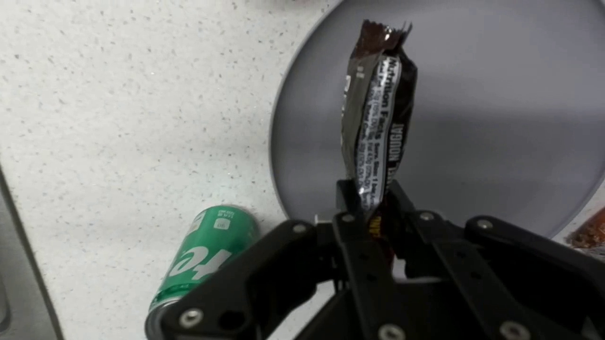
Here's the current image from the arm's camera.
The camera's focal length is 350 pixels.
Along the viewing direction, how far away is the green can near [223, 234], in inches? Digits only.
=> 10
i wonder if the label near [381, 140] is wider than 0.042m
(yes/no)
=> No.
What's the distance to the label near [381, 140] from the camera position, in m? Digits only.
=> 0.14
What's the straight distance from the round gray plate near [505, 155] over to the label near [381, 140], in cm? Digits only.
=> 19
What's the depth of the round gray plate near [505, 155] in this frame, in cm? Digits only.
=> 28
